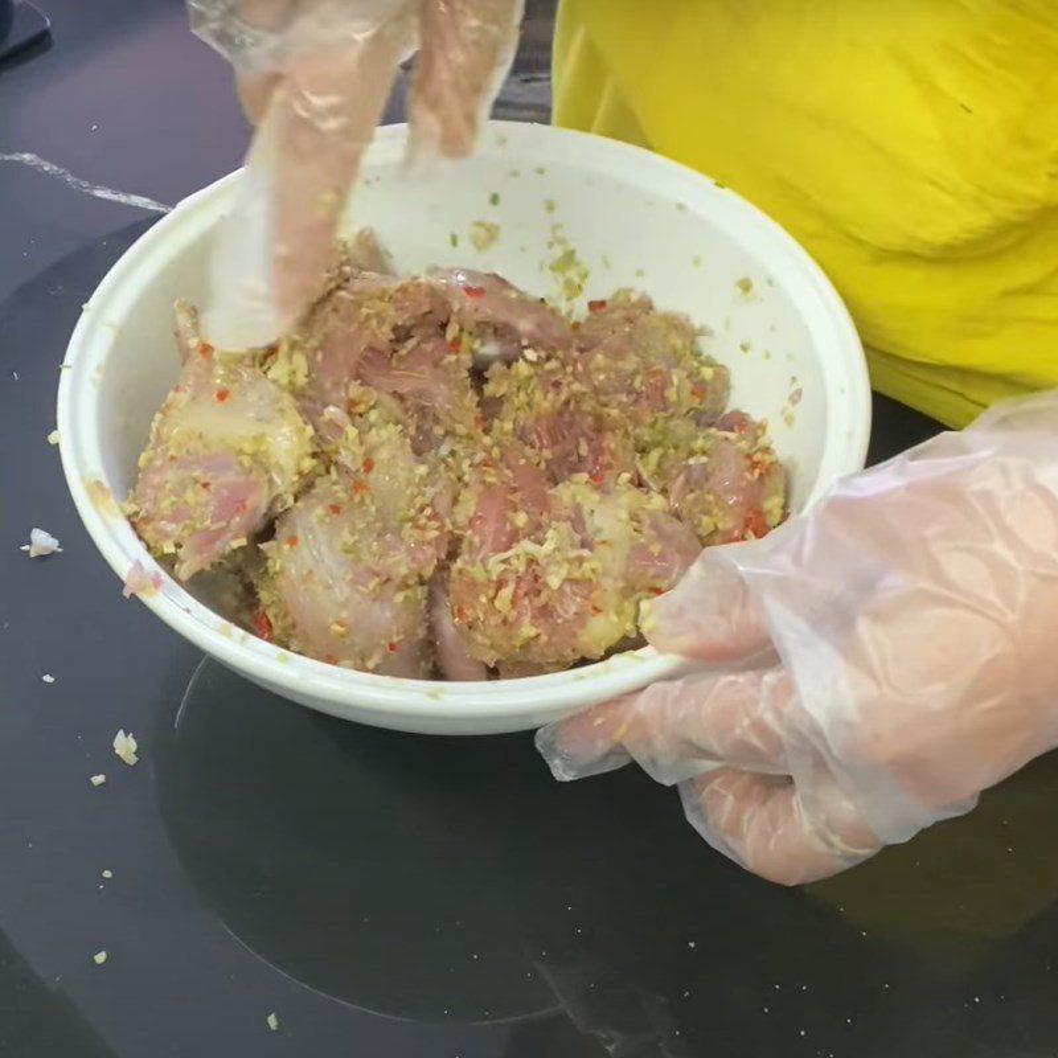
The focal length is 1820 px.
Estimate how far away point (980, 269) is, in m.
0.599
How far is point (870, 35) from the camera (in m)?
0.557
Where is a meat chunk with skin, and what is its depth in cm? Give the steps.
Location: (361, 556)
Edge pixels: (335, 664), (390, 423)
Apparent span = √((390 − 335)² + (664 − 423)²) = 247 px
Real span ≈ 8.0 cm
Distance = focal length × real span / apparent span = 1820 × 8.0 / 247 = 58.9 cm
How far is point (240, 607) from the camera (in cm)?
60.8
